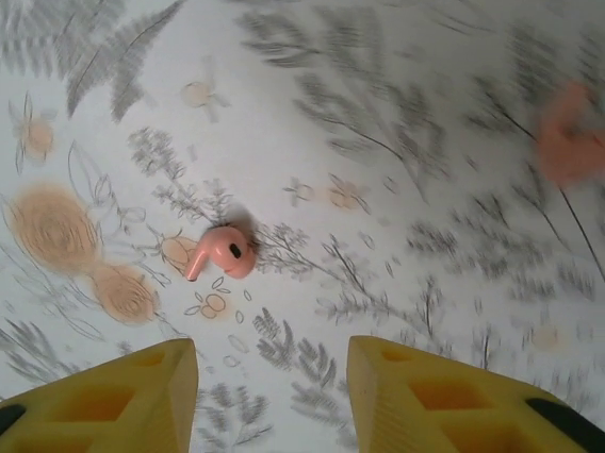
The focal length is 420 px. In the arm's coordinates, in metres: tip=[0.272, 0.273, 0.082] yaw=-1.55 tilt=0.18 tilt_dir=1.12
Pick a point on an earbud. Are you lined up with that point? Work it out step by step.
Earbud: pixel (225, 245)
Where the gripper would land: (298, 226)
Error right in the image ~ -0.026 m
Error up in the image ~ -0.003 m
Image right, in the arm's axes = (cos(yaw), sin(yaw)) = (cos(-1.55), sin(-1.55)) = (0.021, -1.000)
Image up, in the arm's axes = (-sin(yaw), cos(yaw)) = (1.000, 0.021)
Move = error right * image right + error up * image up = -0.026 * (0.021, -1.000) + (-0.003) * (1.000, 0.021) = (-0.004, 0.026) m
New position = tip + move = (0.272, 0.273) + (-0.004, 0.026) = (0.268, 0.299) m
Length of the move = sqrt((-0.004)**2 + 0.026**2) = 0.026 m
Lined up (within 0.02 m)? 0.026 >= 0.02, so no
